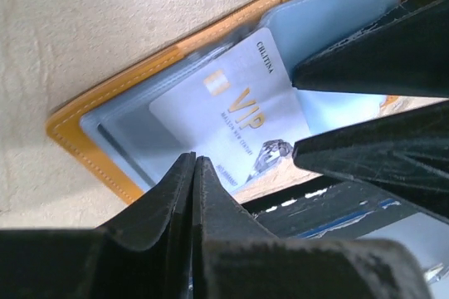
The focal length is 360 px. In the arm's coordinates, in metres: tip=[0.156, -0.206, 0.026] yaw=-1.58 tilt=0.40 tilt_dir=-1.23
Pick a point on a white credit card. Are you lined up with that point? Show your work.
White credit card: at (230, 110)
Where the gripper would land: (186, 141)
Error right in the picture: about 0.020 m
Error up in the picture: about 0.012 m
Picture right, in the arm's axes = (cos(yaw), sin(yaw)) = (cos(-1.58), sin(-1.58)) = (-0.009, -1.000)
Picture up, in the arm's axes = (-sin(yaw), cos(yaw)) = (1.000, -0.009)
Move = error right * picture right + error up * picture up = 0.020 * (-0.009, -1.000) + 0.012 * (1.000, -0.009) = (0.012, -0.020) m
New position = tip + move = (0.156, -0.206) + (0.012, -0.020) = (0.168, -0.226) m
Distance to move = sqrt(0.012^2 + (-0.020)^2) = 0.023 m
Lined up (within 0.02 m)? 0.023 >= 0.02, so no
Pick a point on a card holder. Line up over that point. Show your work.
Card holder: at (83, 130)
Where the gripper would land: (186, 141)
Error right in the picture: about -0.040 m
Error up in the picture: about 0.017 m
Picture right, in the arm's axes = (cos(yaw), sin(yaw)) = (cos(-1.58), sin(-1.58)) = (-0.009, -1.000)
Picture up, in the arm's axes = (-sin(yaw), cos(yaw)) = (1.000, -0.009)
Move = error right * picture right + error up * picture up = -0.040 * (-0.009, -1.000) + 0.017 * (1.000, -0.009) = (0.017, 0.040) m
New position = tip + move = (0.156, -0.206) + (0.017, 0.040) = (0.173, -0.166) m
Distance to move = sqrt(0.017^2 + 0.040^2) = 0.043 m
Lined up already (within 0.02 m)? 0.043 >= 0.02, so no
